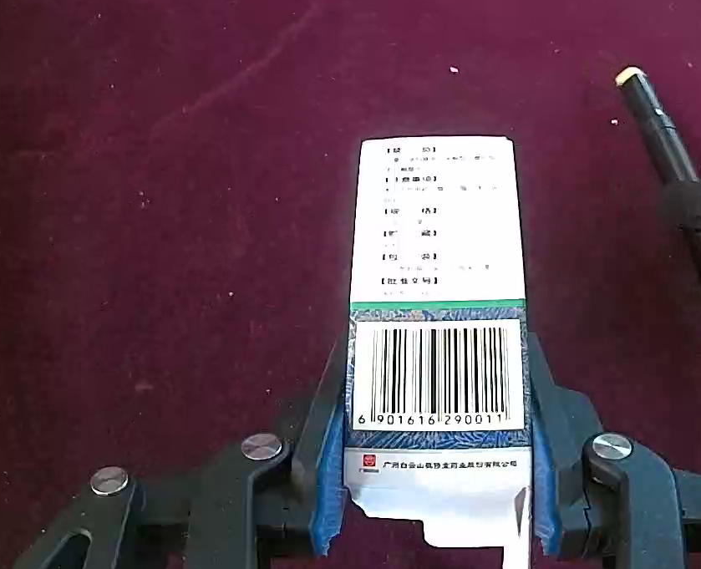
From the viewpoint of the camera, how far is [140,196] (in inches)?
6.71

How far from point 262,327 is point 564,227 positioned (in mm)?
123

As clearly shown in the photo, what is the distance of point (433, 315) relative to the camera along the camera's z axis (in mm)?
104

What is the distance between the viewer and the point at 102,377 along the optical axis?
150 mm

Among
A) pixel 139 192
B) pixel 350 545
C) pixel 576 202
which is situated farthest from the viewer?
pixel 576 202

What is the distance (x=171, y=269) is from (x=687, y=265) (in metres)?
0.211

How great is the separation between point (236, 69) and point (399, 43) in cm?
7.5

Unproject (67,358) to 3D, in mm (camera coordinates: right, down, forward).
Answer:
(-94, 27, 150)

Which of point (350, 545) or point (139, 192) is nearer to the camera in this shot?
point (350, 545)

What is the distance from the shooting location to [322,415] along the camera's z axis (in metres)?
0.094

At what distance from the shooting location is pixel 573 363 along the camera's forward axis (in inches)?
6.76

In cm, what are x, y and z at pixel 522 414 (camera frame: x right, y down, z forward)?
(3.3, 2.6, 9.4)

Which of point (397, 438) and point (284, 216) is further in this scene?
point (284, 216)

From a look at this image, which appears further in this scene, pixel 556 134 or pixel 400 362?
pixel 556 134

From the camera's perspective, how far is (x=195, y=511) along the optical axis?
6.9cm

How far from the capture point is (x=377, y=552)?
14.6 centimetres

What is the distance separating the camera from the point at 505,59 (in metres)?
0.218

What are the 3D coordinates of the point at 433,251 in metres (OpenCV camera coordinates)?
(0.018, -0.007, 0.108)

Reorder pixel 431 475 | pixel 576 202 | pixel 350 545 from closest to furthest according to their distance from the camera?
1. pixel 431 475
2. pixel 350 545
3. pixel 576 202

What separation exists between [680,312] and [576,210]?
64 mm

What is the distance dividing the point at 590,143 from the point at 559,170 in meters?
0.027

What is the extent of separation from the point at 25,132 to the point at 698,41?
15.12 inches

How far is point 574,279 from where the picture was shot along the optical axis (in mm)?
184
